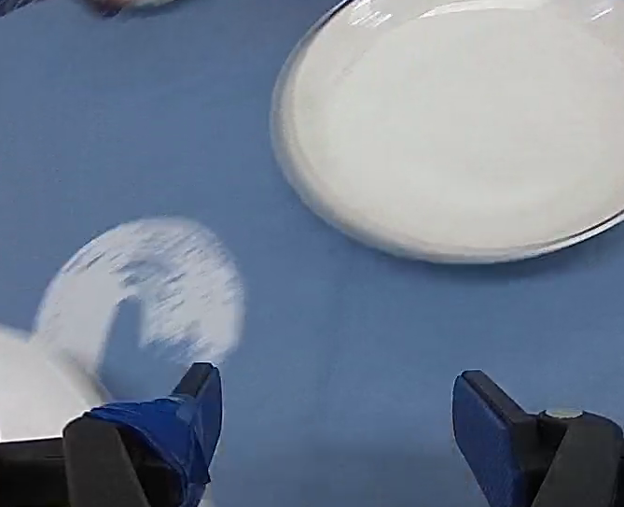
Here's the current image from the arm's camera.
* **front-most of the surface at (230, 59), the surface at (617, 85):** The surface at (617, 85).
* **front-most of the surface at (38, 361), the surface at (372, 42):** The surface at (38, 361).
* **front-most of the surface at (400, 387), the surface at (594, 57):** The surface at (400, 387).
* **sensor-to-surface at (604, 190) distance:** 248mm.
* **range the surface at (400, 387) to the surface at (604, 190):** 107mm.
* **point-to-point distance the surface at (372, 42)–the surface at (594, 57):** 107mm.
